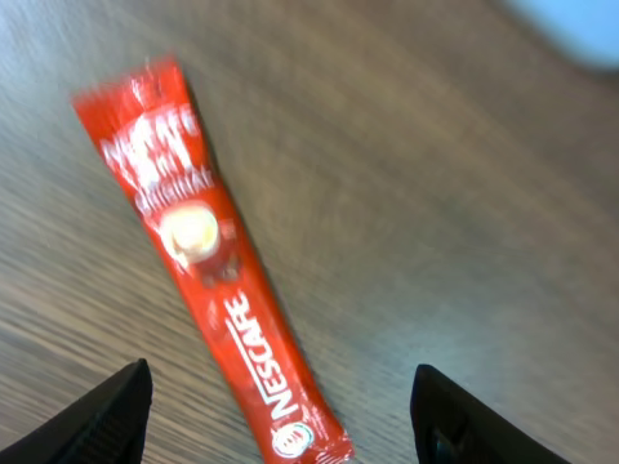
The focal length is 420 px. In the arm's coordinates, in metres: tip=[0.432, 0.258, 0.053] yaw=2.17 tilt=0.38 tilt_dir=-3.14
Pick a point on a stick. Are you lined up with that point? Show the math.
Stick: at (214, 309)
Going straight down, the gripper lands at: (247, 310)
Gap right in the picture ≈ -0.012 m
Gap up in the picture ≈ 0.001 m
Picture right, in the arm's axes = (cos(yaw), sin(yaw)) = (cos(2.17), sin(2.17)) = (-0.564, 0.826)
Picture up, in the arm's axes = (-sin(yaw), cos(yaw)) = (-0.826, -0.564)
Move = gap right × picture right + gap up × picture up = -0.012 × (-0.564, 0.826) + 0.001 × (-0.826, -0.564) = (0.006, -0.010) m
Target = tip + move = (0.432, 0.258) + (0.006, -0.010) = (0.438, 0.248) m
Distance to move = √(0.006² + (-0.010)²) = 0.012 m
Lined up (within 0.02 m)? 0.012 < 0.02, so yes
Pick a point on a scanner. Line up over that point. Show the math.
Scanner: at (614, 26)
Going straight down, the gripper lands at: (247, 310)
Gap right in the picture ≈ 0.151 m
Gap up in the picture ≈ 0.109 m
Picture right, in the arm's axes = (cos(yaw), sin(yaw)) = (cos(2.17), sin(2.17)) = (-0.564, 0.826)
Picture up, in the arm's axes = (-sin(yaw), cos(yaw)) = (-0.826, -0.564)
Move = gap right × picture right + gap up × picture up = 0.151 × (-0.564, 0.826) + 0.109 × (-0.826, -0.564) = (-0.175, 0.063) m
Target = tip + move = (0.432, 0.258) + (-0.175, 0.063) = (0.257, 0.321) m
Distance to move = √((-0.175)² + 0.063²) = 0.186 m
Lined up to begin with (within 0.02 m)? 0.186 ≥ 0.02, so no
